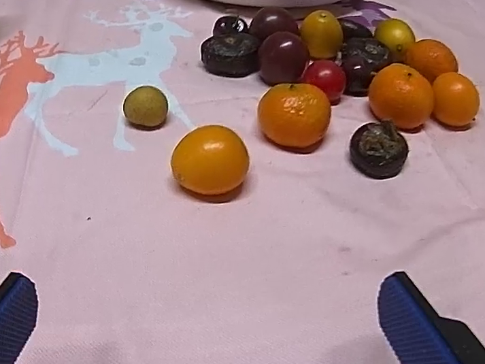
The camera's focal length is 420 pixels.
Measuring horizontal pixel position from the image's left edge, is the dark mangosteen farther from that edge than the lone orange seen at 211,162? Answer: yes
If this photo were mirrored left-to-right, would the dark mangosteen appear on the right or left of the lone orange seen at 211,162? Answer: left
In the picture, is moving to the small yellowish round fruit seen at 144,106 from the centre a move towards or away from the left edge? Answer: towards
